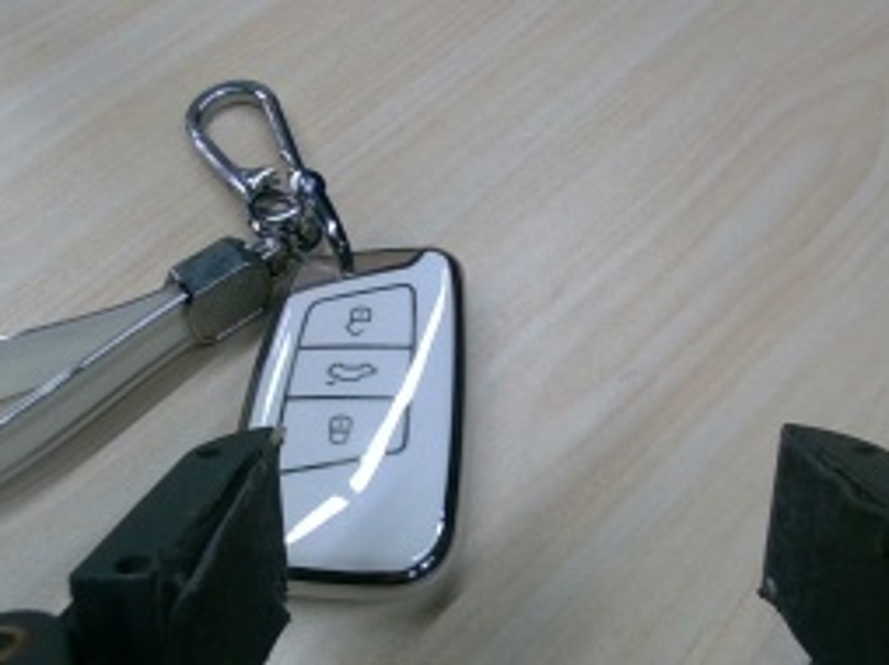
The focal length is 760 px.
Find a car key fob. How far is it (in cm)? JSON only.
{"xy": [358, 376], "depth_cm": 13.4}
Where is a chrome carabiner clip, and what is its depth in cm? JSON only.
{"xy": [292, 211], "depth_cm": 15.8}
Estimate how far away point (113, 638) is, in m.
0.065
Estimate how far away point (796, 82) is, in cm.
18.9
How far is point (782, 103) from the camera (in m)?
0.186
